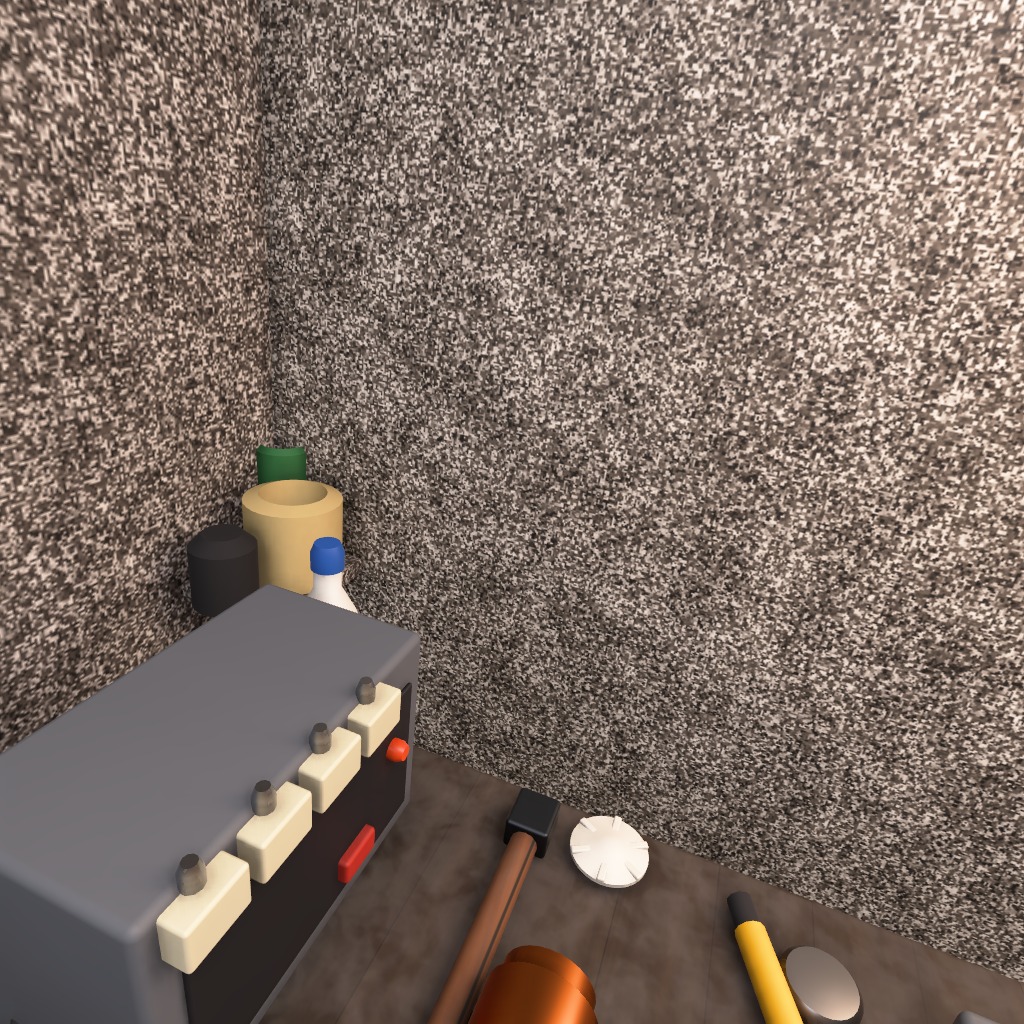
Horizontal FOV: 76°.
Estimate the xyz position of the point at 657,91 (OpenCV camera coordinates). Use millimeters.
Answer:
(177, -510, 796)

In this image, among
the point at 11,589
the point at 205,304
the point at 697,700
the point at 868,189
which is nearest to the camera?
the point at 868,189

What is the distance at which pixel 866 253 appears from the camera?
776 millimetres

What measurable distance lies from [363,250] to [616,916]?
3.052 ft

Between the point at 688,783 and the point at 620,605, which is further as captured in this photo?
the point at 688,783

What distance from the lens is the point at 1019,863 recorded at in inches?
37.95

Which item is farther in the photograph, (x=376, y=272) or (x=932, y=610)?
(x=376, y=272)

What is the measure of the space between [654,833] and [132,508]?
1026 millimetres

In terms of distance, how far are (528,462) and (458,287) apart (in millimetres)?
281

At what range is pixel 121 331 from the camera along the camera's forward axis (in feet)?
2.812

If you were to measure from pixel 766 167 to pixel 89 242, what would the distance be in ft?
2.679

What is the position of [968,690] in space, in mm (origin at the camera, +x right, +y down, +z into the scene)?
(630, 246, 906)

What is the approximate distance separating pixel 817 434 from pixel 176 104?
0.940 m

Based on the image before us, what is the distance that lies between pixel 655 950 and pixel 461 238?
0.887m

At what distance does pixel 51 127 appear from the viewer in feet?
2.357

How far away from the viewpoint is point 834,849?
106.7 cm

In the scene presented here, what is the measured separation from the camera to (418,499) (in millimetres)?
1125

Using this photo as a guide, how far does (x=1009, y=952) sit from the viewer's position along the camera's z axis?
40.10 inches

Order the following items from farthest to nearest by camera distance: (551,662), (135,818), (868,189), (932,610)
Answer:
1. (551,662)
2. (932,610)
3. (868,189)
4. (135,818)

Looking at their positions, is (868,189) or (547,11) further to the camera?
(547,11)

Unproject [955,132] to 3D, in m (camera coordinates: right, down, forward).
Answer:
(0.480, -0.411, 0.710)

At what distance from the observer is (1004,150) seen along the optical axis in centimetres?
70.1

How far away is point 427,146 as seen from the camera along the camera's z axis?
0.916m
